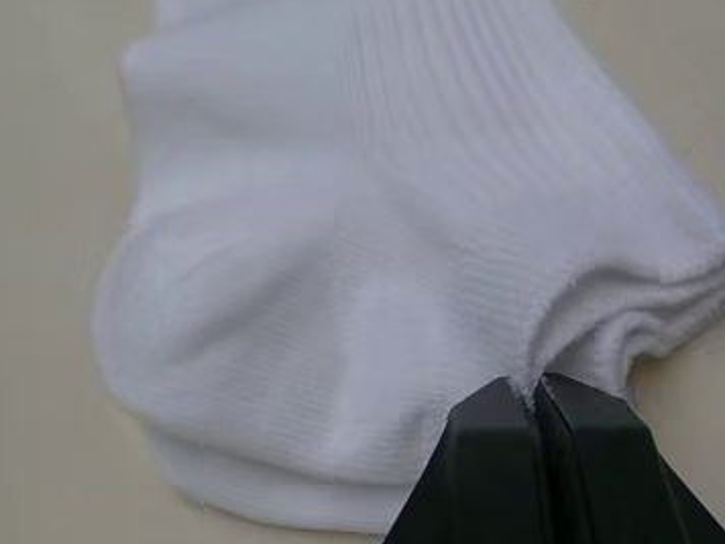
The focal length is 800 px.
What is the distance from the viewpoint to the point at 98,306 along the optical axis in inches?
5.33

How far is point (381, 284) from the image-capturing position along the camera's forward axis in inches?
4.71

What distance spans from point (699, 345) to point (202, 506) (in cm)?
7.7

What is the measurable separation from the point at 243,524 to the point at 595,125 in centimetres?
8.4

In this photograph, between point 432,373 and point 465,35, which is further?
point 465,35

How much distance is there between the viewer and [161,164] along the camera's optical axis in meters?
0.146

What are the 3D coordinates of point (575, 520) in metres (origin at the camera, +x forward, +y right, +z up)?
(0.064, 0.018, -0.021)

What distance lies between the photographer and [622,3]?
0.157 metres

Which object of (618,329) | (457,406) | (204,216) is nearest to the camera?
(457,406)

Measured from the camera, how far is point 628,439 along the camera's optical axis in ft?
0.230

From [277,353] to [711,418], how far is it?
0.211 ft

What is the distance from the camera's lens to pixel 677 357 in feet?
0.374

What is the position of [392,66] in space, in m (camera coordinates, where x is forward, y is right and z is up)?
(0.144, 0.005, 0.036)

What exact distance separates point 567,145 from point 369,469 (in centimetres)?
6.2

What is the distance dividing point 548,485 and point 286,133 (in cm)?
8.6

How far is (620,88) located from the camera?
137 mm

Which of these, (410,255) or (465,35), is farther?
(465,35)

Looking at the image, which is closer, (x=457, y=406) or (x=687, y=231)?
(x=457, y=406)

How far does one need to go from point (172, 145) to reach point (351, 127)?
0.033 metres

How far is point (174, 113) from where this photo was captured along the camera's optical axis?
5.87 inches

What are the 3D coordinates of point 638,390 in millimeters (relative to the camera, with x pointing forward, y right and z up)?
(112, 40, -17)

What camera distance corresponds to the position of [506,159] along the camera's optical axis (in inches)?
5.04

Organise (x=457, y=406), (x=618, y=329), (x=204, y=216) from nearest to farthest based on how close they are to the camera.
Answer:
(x=457, y=406), (x=618, y=329), (x=204, y=216)
